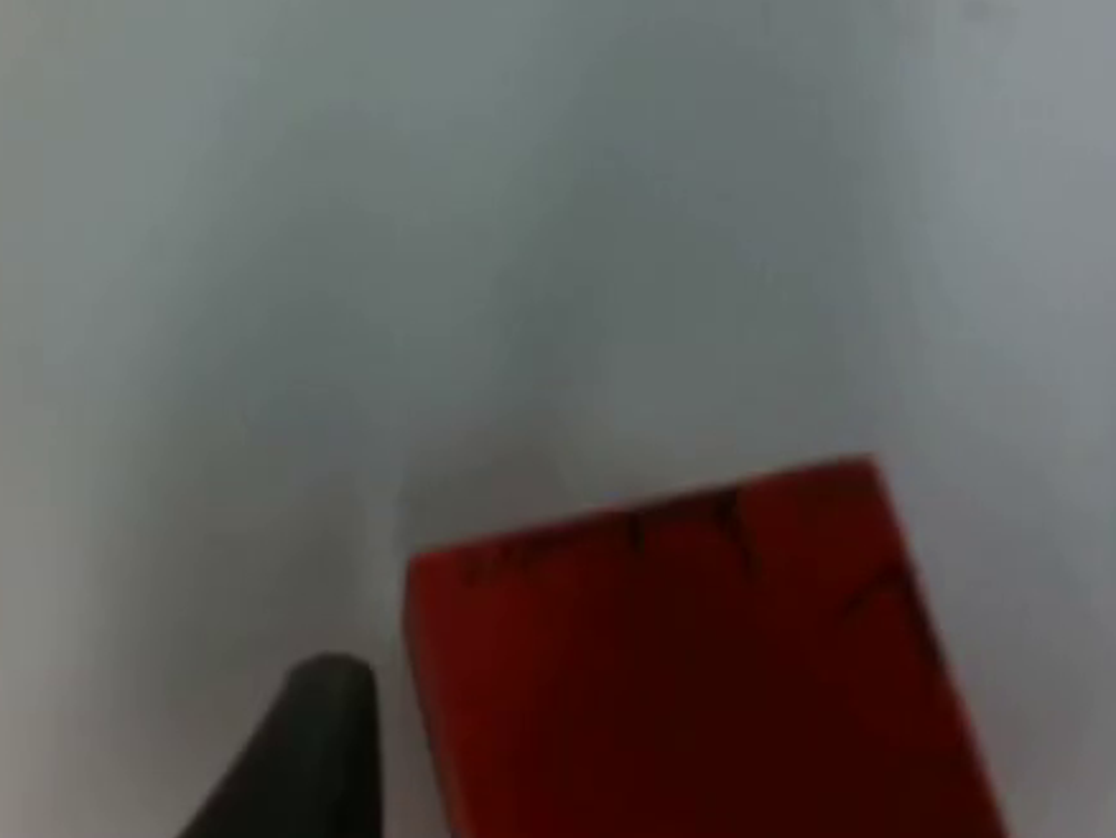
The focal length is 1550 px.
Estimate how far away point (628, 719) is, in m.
0.145
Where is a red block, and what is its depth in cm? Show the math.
Location: (707, 699)
Opposite edges: (445, 795), (952, 682)
Apparent size = √((952 - 445)² + (795 - 682)²) = 519 px
True size ≈ 4.9 cm
Depth = focal length · true size / apparent size = 1550 · 4.9 / 519 = 14.6 cm
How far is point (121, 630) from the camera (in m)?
0.193
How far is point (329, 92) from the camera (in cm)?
22.3
